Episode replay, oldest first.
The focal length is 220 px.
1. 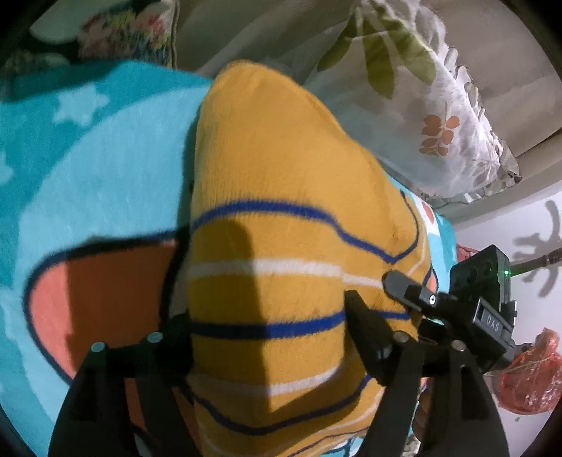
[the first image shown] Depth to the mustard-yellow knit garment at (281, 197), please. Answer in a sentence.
The estimated depth of the mustard-yellow knit garment at (281, 197) from the camera is 3.3 inches.
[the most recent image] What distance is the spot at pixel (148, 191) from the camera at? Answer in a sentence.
The photo places the spot at pixel (148, 191) at a depth of 4.9 inches.
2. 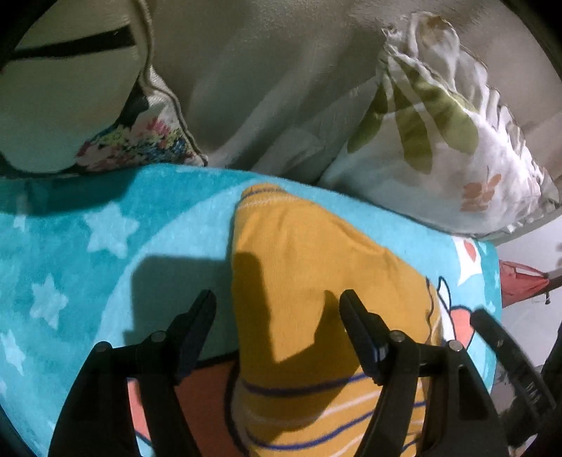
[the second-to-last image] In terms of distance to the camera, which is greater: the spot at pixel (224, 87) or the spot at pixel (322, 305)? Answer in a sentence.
Looking at the spot at pixel (224, 87) and the spot at pixel (322, 305), the one further back is the spot at pixel (224, 87).
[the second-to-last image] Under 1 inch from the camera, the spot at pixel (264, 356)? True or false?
false
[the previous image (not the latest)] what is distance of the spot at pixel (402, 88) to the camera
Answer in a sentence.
The spot at pixel (402, 88) appears at a camera distance of 6.1 inches.
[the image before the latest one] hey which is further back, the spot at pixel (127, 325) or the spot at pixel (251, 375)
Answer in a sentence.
From the camera's viewpoint, the farther of the spot at pixel (127, 325) and the spot at pixel (251, 375) is the spot at pixel (127, 325).
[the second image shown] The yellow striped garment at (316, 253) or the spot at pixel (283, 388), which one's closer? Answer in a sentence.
Comparing how far the spot at pixel (283, 388) and the yellow striped garment at (316, 253) are from the camera, the nearer is the spot at pixel (283, 388).
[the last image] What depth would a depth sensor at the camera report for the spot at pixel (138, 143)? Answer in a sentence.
Looking through the camera, the spot at pixel (138, 143) is about 5.6 inches away.
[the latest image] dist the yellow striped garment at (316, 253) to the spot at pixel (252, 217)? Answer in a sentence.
Measured in 3D, the distance from the yellow striped garment at (316, 253) to the spot at pixel (252, 217) is 2.0 inches.
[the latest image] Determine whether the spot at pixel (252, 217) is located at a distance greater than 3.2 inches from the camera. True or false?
true
